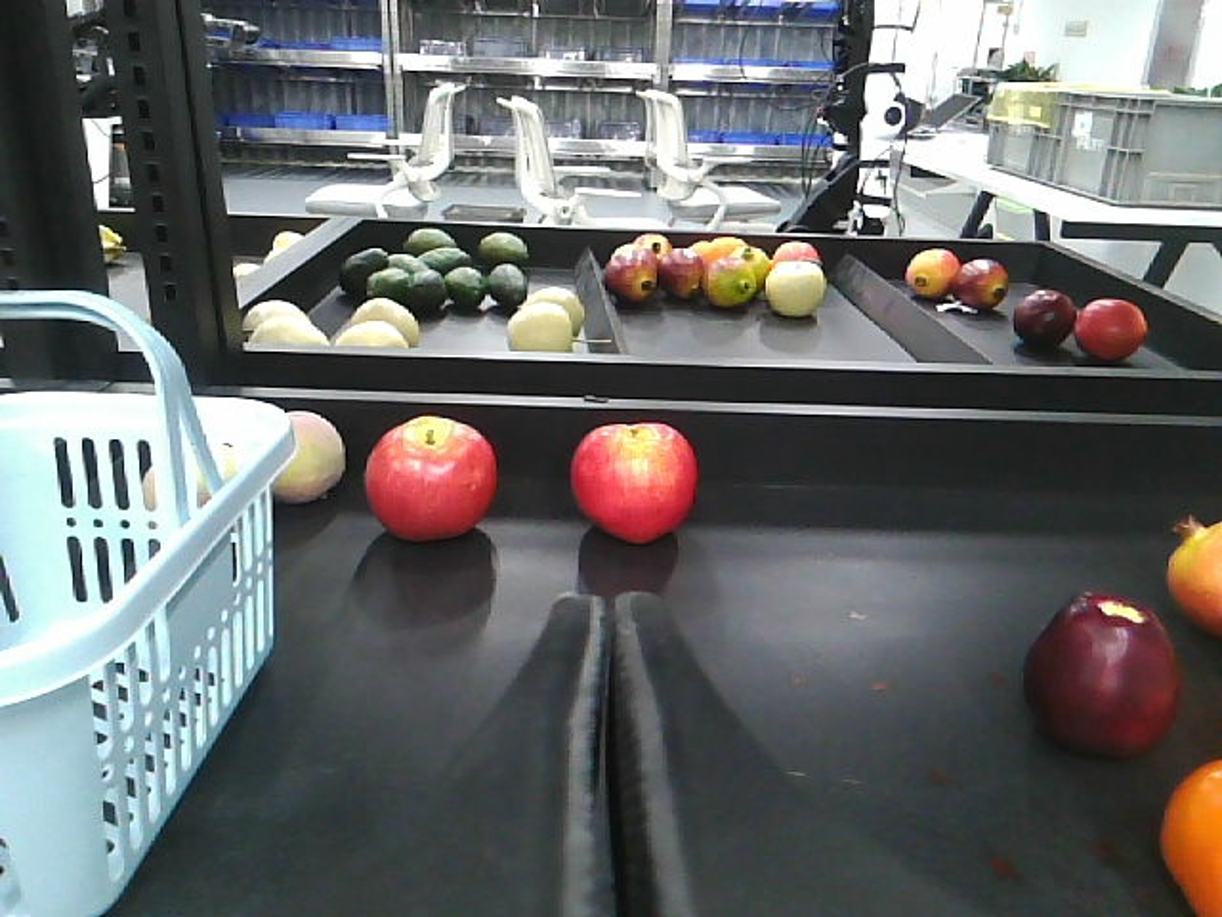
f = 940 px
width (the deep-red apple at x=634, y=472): 4 inches
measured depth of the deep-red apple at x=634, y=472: 27 inches
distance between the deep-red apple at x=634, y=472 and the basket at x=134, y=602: 15 inches
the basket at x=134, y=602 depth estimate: 14 inches
